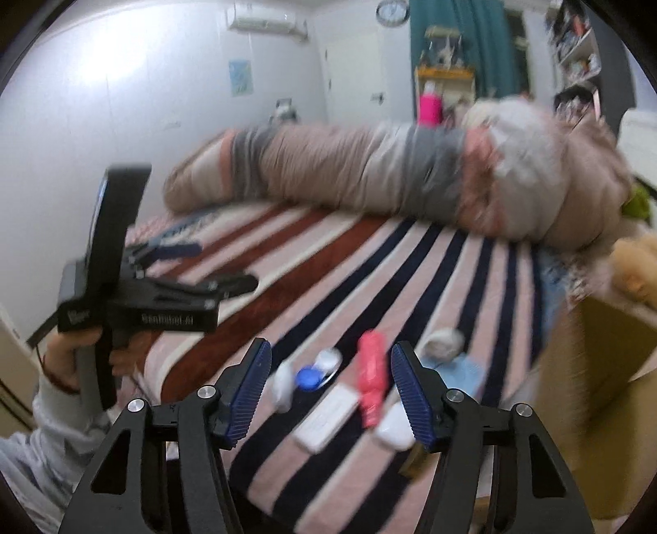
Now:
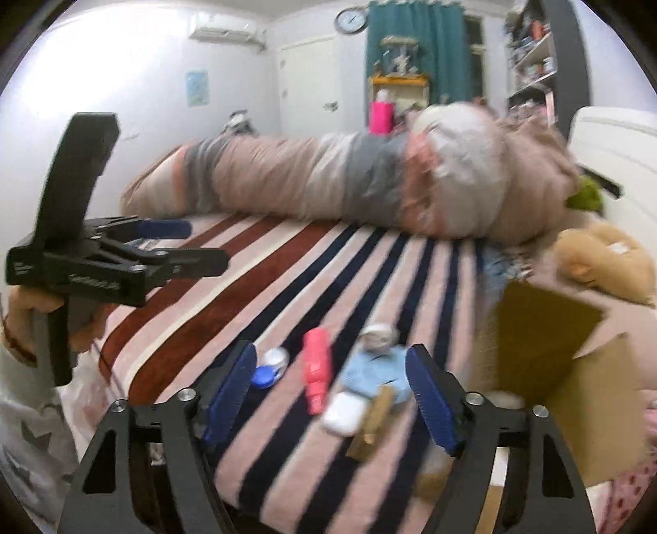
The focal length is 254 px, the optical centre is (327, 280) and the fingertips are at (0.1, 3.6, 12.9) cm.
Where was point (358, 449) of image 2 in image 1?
[411, 466]
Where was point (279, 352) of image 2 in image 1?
[331, 354]
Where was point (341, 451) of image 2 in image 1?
[392, 466]
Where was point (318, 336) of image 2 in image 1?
[374, 339]
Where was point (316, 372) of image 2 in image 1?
[371, 379]
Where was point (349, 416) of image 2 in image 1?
[402, 428]
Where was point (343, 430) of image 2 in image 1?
[395, 443]
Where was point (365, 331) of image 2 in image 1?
[428, 338]
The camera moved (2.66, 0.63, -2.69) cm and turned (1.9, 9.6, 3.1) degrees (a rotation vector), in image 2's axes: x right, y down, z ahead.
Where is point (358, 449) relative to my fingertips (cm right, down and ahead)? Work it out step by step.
Match in image 1: (411, 466)
Lens distortion: too large to triangulate
Depth ≈ 21.5 cm
Right of the camera ≈ 3.1 cm
Down from the camera ≈ 17.2 cm
Offset = (right, down, depth) - fingertips = (3.1, 17.2, 21.5) - (0.1, 3.6, 12.9) = (3.0, 13.6, 8.6) cm
Between the fingers? no
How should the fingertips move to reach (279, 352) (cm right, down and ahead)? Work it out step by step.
Match in image 1: (331, 354)
Lens distortion: too large to triangulate
Depth ≈ 32.8 cm
Right of the camera ≈ -6.6 cm
Down from the camera ≈ 9.7 cm
Offset = (right, down, depth) - fingertips = (-6.6, 9.7, 32.8) - (0.1, 3.6, 12.9) = (-6.7, 6.1, 19.9) cm
Between the fingers? no
